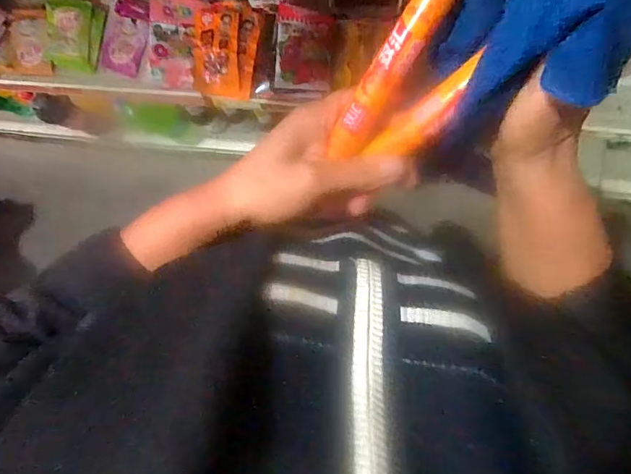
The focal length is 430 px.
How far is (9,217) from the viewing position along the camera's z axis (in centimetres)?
148.3

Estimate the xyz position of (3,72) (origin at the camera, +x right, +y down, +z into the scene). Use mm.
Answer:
(-581, -307, 749)

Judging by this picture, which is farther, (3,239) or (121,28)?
(3,239)

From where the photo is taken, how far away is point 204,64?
2.341 ft

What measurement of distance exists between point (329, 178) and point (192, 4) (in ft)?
2.029

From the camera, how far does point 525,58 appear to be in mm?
224

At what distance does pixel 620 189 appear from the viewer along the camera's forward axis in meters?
1.175

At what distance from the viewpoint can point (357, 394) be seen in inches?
8.41

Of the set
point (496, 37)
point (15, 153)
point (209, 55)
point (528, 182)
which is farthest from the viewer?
point (15, 153)

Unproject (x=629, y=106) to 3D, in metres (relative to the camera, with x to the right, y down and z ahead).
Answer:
(0.490, -0.206, 0.705)

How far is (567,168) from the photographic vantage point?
10.40 inches

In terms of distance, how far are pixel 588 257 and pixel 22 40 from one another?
91.8cm

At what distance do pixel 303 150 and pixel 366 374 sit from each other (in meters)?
0.131

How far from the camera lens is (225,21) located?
27.69 inches

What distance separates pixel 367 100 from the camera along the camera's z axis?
0.828ft

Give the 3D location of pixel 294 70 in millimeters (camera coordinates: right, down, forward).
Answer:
(-34, -265, 672)

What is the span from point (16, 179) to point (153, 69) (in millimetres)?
1083

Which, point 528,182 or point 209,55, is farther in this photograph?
point 209,55

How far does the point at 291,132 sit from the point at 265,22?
532 mm

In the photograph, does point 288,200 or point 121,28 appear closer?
point 288,200

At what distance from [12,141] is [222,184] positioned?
1539 millimetres

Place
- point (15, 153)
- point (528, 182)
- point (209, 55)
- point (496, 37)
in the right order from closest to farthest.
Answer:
point (496, 37) < point (528, 182) < point (209, 55) < point (15, 153)

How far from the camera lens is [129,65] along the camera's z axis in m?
0.739
